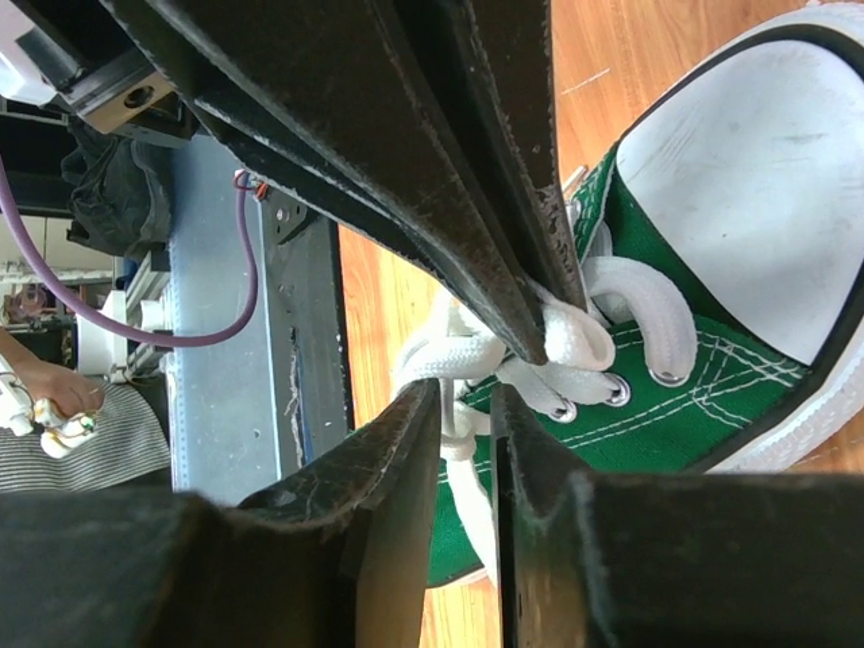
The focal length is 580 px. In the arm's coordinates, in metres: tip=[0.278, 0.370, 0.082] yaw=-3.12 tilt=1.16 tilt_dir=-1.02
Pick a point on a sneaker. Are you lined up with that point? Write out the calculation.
Sneaker: pixel (772, 209)
Spot straight below the gripper: (463, 390)
Offset right in the picture ≈ 0.069 m
Offset up in the picture ≈ 0.039 m
Picture right, in the arm's axes = (cos(yaw), sin(yaw)) = (cos(-3.12), sin(-3.12)) = (-1.000, -0.022)
Picture up, in the arm's axes = (-sin(yaw), cos(yaw)) = (0.022, -1.000)
Move = offset right * picture right + offset up * picture up = 0.069 * (-1.000, -0.022) + 0.039 * (0.022, -1.000) = (-0.068, -0.041) m
Goal = tip + move = (0.278, 0.370) + (-0.068, -0.041) = (0.210, 0.329) m
Length of the move = sqrt((-0.068)^2 + (-0.041)^2) = 0.079 m
Lined up (within 0.02 m)? 0.079 >= 0.02, so no
